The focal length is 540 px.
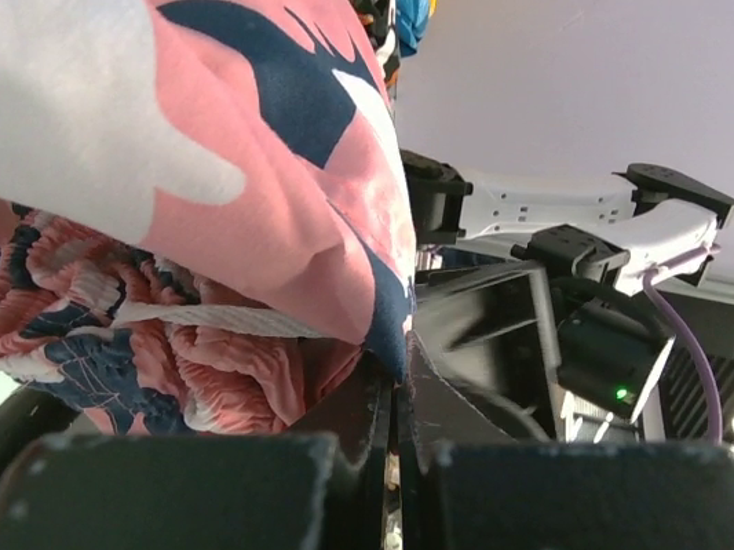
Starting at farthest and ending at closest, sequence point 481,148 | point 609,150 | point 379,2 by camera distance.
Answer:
1. point 481,148
2. point 609,150
3. point 379,2

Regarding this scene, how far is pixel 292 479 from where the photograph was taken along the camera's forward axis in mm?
34

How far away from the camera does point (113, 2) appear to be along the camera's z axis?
7.5 cm

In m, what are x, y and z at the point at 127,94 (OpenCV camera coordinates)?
(-0.033, -0.025, 0.077)

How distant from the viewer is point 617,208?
1.758 ft

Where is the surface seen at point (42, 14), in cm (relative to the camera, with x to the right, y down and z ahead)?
(-4.0, -3.2, 6.9)

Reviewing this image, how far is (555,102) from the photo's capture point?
2.553 feet

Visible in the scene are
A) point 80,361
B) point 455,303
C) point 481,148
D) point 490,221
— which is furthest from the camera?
point 481,148

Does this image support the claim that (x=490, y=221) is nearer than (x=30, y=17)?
No

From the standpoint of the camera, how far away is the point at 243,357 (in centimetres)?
12.4

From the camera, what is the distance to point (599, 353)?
0.30 metres

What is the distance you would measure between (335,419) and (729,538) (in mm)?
62

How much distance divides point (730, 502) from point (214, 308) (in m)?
0.11

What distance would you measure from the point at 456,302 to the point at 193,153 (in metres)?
0.15

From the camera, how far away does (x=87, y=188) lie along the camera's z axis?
7.9cm

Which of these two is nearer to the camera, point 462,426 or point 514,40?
point 462,426

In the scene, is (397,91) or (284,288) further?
(397,91)

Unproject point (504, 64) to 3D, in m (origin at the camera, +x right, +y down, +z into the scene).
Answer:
(0.201, -0.307, 0.769)

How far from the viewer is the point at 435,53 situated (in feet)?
2.58

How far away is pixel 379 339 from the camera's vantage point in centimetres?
10.8

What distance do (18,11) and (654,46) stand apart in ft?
2.68

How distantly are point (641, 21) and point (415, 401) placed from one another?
0.79 meters
